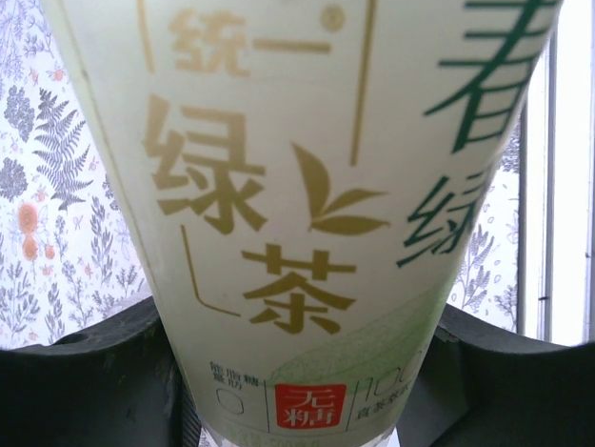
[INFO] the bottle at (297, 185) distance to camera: 1.9 inches
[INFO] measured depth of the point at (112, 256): 17.5 inches
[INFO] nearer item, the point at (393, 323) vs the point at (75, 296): The point at (393, 323)
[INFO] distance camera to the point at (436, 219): 2.2 inches
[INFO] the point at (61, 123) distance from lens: 18.0 inches
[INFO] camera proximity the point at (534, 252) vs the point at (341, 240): The point at (341, 240)
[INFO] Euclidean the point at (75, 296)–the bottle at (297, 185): 20.4 inches
